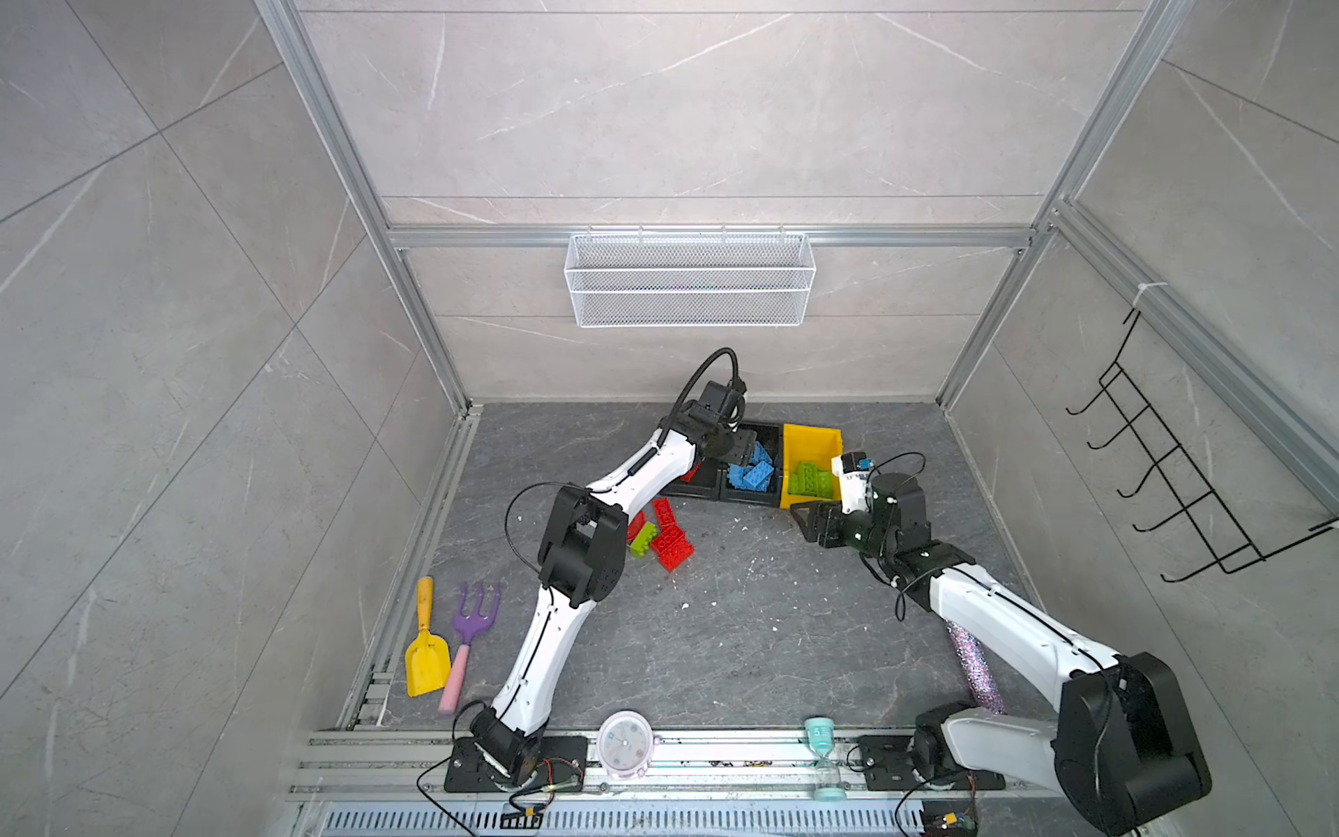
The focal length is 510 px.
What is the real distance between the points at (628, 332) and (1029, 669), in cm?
91.3
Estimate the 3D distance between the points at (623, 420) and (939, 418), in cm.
75.6
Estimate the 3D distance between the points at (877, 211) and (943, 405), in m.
0.555
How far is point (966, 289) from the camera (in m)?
1.044
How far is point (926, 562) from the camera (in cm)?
62.3
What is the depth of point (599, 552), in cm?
60.4
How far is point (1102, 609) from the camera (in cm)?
82.7
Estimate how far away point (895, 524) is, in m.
0.661
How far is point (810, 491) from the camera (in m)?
1.027
